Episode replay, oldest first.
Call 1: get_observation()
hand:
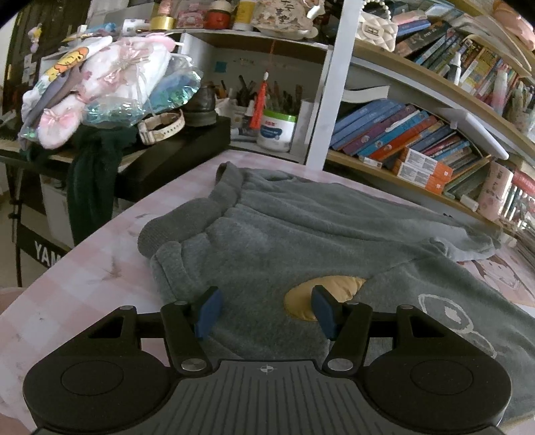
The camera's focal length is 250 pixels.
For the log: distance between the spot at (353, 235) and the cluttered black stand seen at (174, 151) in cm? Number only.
29.8
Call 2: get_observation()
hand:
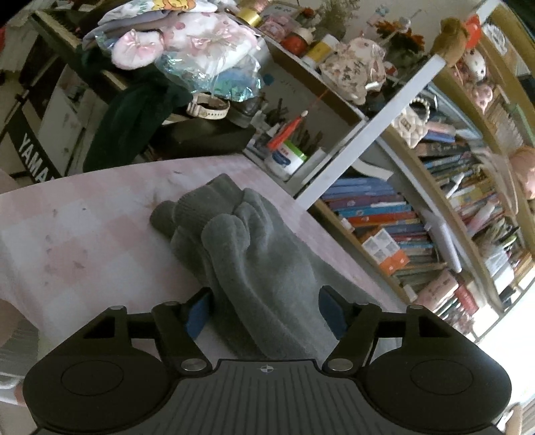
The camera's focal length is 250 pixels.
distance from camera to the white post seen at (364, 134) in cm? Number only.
55.8
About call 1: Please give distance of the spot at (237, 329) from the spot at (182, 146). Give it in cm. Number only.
33.8
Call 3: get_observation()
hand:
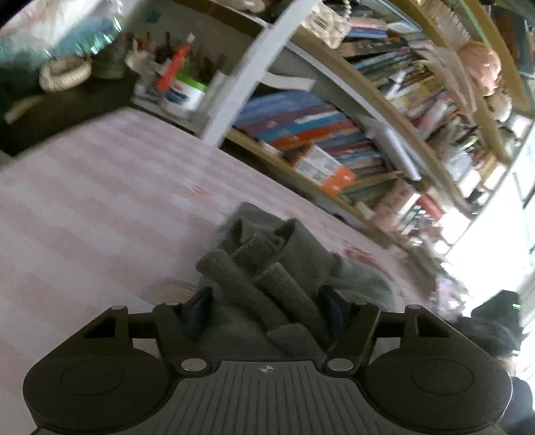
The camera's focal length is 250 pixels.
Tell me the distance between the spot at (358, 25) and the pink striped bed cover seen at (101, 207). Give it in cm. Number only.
64.7
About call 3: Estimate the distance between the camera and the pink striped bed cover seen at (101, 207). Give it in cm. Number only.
19.0
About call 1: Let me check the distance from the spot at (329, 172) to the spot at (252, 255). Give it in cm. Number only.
46.8
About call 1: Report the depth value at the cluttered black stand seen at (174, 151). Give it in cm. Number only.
36.9
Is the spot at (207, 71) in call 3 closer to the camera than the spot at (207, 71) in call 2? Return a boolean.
false
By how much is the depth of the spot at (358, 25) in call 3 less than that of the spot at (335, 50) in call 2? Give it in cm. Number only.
8.9
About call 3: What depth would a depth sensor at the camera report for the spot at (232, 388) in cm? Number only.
5.1
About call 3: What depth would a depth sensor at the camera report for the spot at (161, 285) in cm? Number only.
17.6
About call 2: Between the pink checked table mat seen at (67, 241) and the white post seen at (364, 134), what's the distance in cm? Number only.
62.5
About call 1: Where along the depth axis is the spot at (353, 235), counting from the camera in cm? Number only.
26.1
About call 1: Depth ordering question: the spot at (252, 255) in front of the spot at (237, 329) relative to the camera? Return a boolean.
false
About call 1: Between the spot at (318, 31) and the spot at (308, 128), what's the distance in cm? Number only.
25.1
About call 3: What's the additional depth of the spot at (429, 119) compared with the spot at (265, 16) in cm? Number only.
16.6
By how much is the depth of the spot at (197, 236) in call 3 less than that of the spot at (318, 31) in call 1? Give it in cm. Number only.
17.7
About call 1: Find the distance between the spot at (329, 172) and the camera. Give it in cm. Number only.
59.9
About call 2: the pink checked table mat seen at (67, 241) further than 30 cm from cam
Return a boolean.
false
